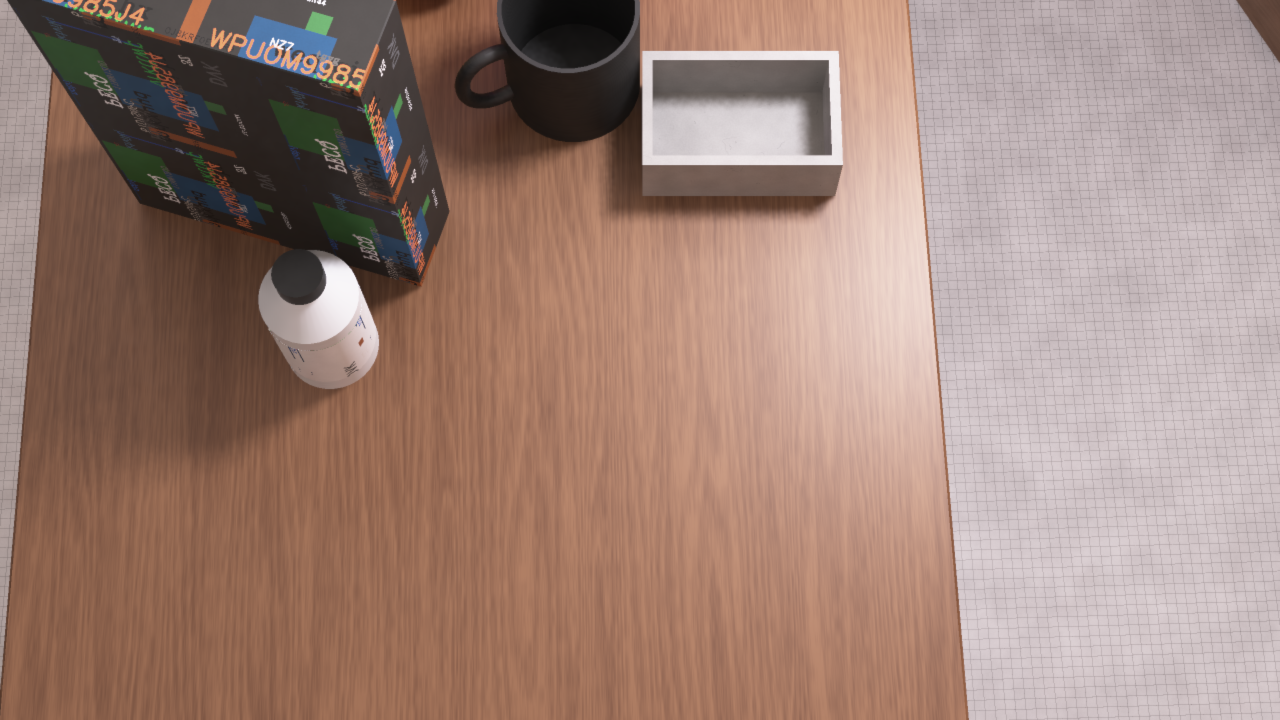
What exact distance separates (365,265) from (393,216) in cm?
11.0

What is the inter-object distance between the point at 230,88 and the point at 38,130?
1319 mm

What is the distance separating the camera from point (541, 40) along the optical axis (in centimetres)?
124.5

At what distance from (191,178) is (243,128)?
0.12 m

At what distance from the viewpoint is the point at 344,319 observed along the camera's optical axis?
1.09 m

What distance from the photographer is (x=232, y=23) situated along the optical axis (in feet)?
3.09

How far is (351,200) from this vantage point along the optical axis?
42.54 inches

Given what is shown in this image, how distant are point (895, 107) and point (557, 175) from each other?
0.762ft

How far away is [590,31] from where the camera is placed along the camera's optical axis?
1.25 metres

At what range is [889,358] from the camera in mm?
1177

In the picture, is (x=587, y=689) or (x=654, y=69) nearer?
(x=587, y=689)

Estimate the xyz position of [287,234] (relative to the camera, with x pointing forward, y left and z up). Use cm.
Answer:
(117.6, 22.6, 8.1)

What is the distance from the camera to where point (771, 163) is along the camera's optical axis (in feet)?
3.83

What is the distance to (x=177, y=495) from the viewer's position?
1.15 m

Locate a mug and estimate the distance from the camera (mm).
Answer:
(563, 44), 1244 mm

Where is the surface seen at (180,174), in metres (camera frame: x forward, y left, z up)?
(1.131, 0.284, 0.115)

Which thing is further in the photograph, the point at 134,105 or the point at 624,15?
the point at 624,15

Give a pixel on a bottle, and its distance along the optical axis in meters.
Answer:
[319,318], 1.078 meters

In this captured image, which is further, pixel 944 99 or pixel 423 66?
pixel 944 99
